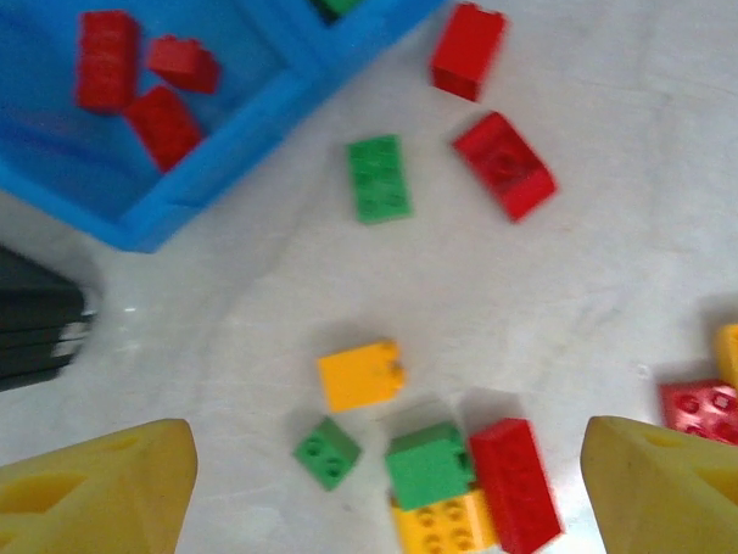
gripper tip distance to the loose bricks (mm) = 208
